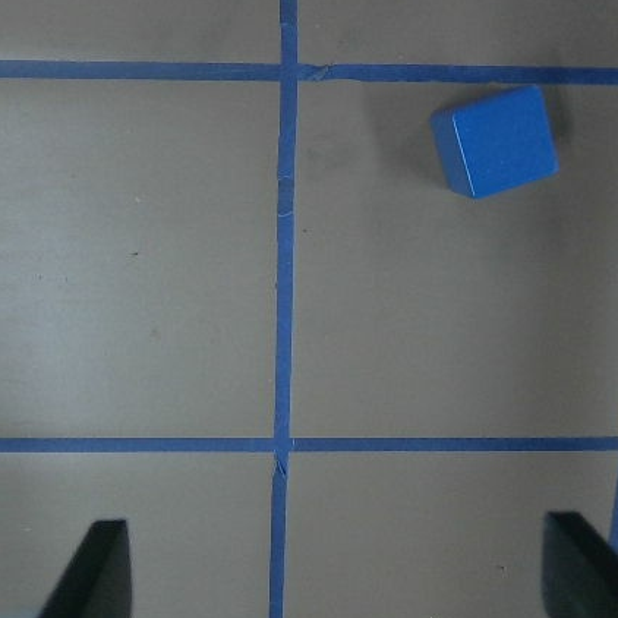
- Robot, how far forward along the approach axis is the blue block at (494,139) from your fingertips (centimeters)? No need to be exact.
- Still 22cm.
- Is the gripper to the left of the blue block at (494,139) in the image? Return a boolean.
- True
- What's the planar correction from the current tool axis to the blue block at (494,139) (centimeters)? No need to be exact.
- It's 10cm to the right and 11cm up.
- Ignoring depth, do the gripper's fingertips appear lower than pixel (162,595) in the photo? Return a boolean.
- False.
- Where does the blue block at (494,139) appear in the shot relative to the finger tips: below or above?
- In the shot, the blue block at (494,139) is above the finger tips.
